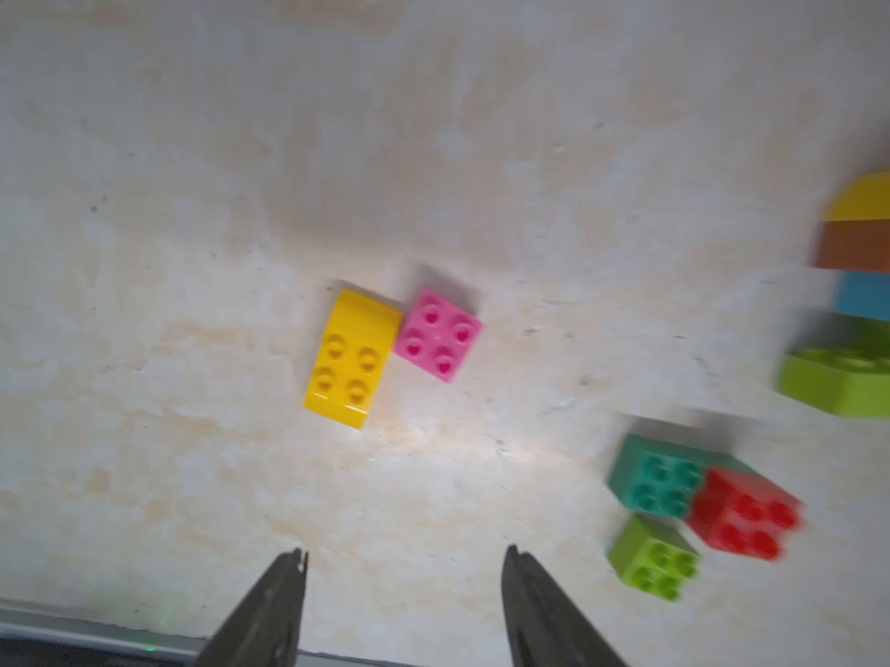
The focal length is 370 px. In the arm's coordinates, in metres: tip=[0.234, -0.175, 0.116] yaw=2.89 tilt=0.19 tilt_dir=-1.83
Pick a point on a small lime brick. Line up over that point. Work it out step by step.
Small lime brick: at (654, 559)
Spot straight below the gripper: (394, 394)
Gap right in the image ≈ 0.138 m
Gap up in the image ≈ -0.080 m
Image right, in the arm's axes = (cos(yaw), sin(yaw)) = (cos(2.89), sin(2.89)) = (-0.969, 0.249)
Image up, in the arm's axes = (-sin(yaw), cos(yaw)) = (-0.249, -0.969)
Move = gap right × image right + gap up × image up = 0.138 × (-0.969, 0.249) + (-0.080) × (-0.249, -0.969) = (-0.114, 0.112) m
Goal = tip + move = (0.234, -0.175) + (-0.114, 0.112) = (0.120, -0.063) m
Distance to move = √((-0.114)² + 0.112²) = 0.160 m
Lined up already (within 0.02 m)? 0.160 ≥ 0.02, so no
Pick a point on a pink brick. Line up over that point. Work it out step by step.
Pink brick: at (439, 334)
Spot straight below the gripper: (394, 394)
Gap right in the image ≈ 0.021 m
Gap up in the image ≈ 0.034 m
Image right, in the arm's axes = (cos(yaw), sin(yaw)) = (cos(2.89), sin(2.89)) = (-0.969, 0.249)
Image up, in the arm's axes = (-sin(yaw), cos(yaw)) = (-0.249, -0.969)
Move = gap right × image right + gap up × image up = 0.021 × (-0.969, 0.249) + 0.034 × (-0.249, -0.969) = (-0.029, -0.028) m
Goal = tip + move = (0.234, -0.175) + (-0.029, -0.028) = (0.205, -0.203) m
Distance to move = √((-0.029)² + (-0.028)²) = 0.040 m
Lined up already (within 0.02 m)? 0.040 ≥ 0.02, so no
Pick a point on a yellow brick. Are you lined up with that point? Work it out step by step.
Yellow brick: at (361, 334)
Spot straight below the gripper: (394, 394)
Gap right in the image ≈ -0.015 m
Gap up in the image ≈ 0.034 m
Image right, in the arm's axes = (cos(yaw), sin(yaw)) = (cos(2.89), sin(2.89)) = (-0.969, 0.249)
Image up, in the arm's axes = (-sin(yaw), cos(yaw)) = (-0.249, -0.969)
Move = gap right × image right + gap up × image up = -0.015 × (-0.969, 0.249) + 0.034 × (-0.249, -0.969) = (0.006, -0.037) m
Goal = tip + move = (0.234, -0.175) + (0.006, -0.037) = (0.240, -0.212) m
Distance to move = √(0.006² + (-0.037)²) = 0.037 m
Lined up (within 0.02 m)? 0.037 ≥ 0.02, so no
